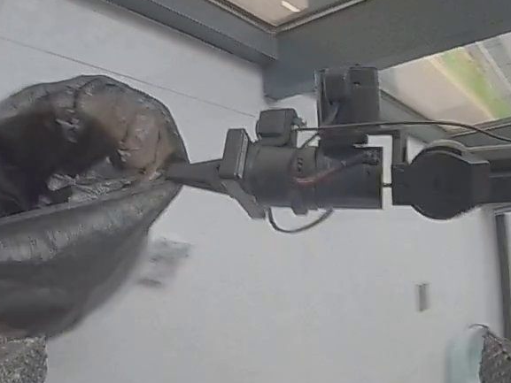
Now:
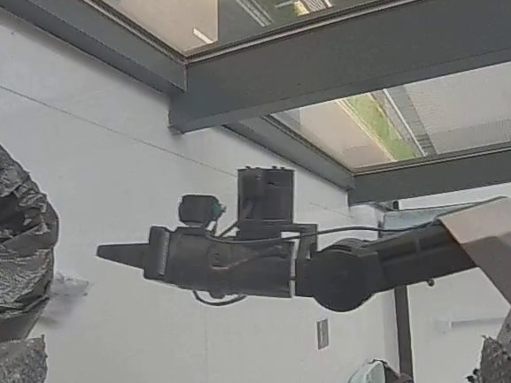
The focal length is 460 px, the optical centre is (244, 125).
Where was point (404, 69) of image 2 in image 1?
[496, 21]
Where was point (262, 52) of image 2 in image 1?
[350, 15]
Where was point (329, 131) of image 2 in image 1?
[425, 92]
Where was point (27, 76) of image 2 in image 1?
[125, 56]
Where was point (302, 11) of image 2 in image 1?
out of view
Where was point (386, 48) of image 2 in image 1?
[477, 1]
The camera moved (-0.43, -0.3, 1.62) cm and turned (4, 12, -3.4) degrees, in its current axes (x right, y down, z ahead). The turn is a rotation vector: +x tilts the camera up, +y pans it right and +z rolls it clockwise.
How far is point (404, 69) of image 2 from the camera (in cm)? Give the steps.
Same point in image 1: (496, 21)
Lens distortion: too large to triangulate
Depth ~ 85.3 cm
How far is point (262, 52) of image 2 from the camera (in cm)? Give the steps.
Same point in image 1: (350, 15)
Lens distortion: small
With the camera's turn undone = (350, 15) rotated by (-4, -12, 3.4) degrees = (256, 54)
Shift in x = 256 - 262 = -6 px, too small to triangulate
Depth ~ 101.4 cm
